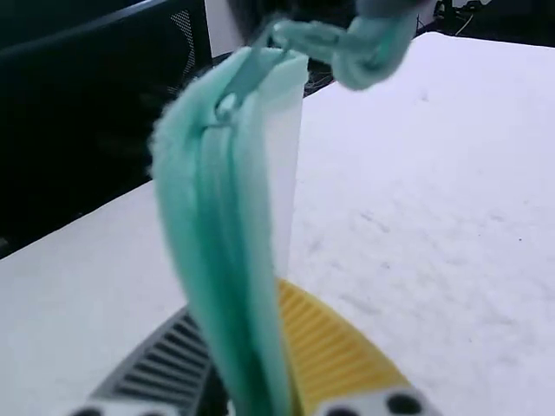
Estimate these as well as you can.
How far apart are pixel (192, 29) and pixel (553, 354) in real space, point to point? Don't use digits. sixty-one centimetres
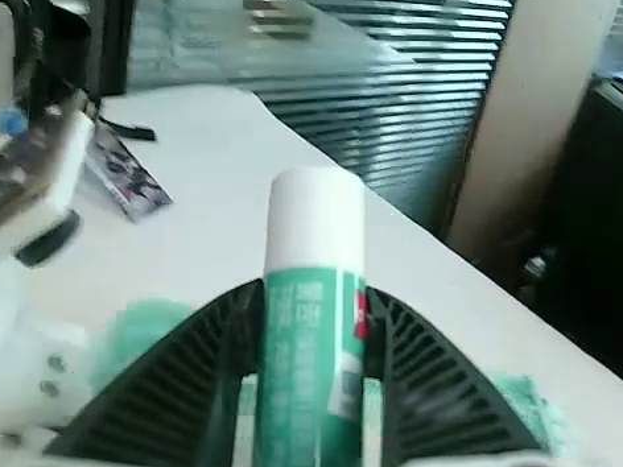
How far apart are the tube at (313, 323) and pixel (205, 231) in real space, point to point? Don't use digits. forty-one centimetres
